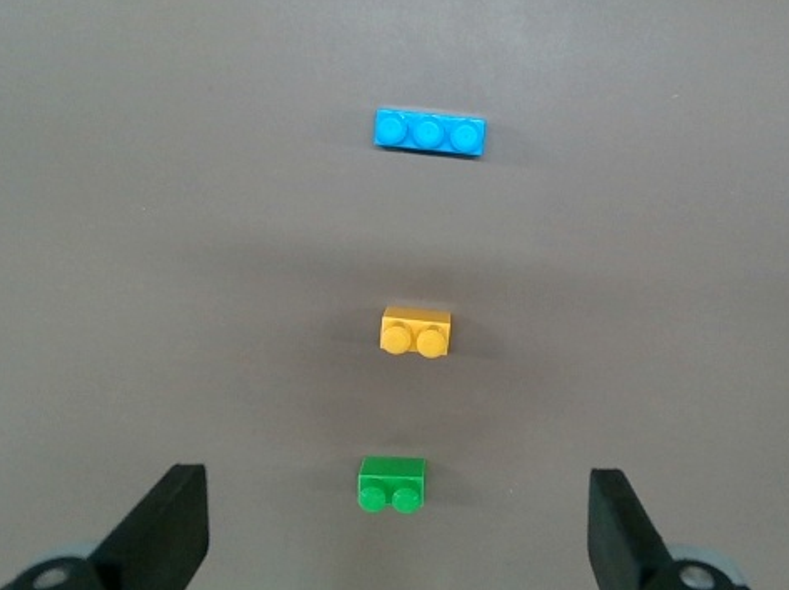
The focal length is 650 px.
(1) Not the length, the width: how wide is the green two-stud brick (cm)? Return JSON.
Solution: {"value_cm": 6.4}
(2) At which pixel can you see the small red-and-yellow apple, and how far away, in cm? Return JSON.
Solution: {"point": null, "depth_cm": null}
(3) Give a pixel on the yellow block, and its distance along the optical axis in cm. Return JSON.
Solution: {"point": [416, 330], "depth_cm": 59.2}
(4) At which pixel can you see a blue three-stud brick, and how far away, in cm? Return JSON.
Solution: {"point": [431, 134], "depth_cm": 55.0}
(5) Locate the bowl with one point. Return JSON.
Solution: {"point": null}
